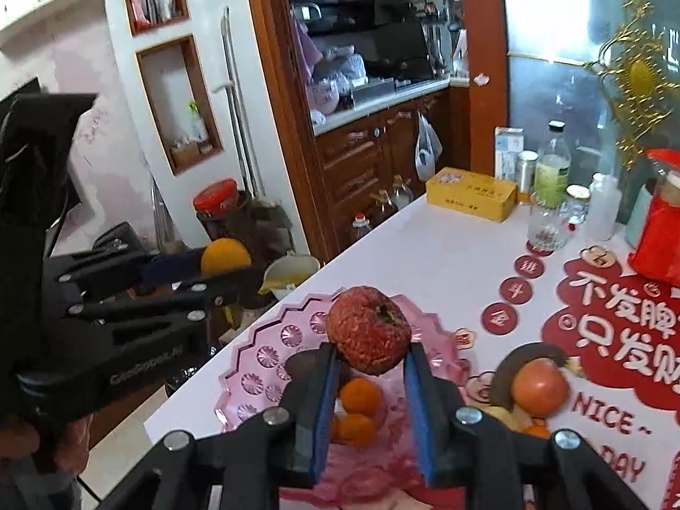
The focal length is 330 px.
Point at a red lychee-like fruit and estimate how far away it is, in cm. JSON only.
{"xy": [367, 326], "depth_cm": 11.1}
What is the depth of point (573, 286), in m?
0.47
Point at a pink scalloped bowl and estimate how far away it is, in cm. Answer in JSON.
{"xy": [355, 473], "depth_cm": 28.6}
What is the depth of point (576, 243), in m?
0.56
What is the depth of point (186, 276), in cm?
18.8
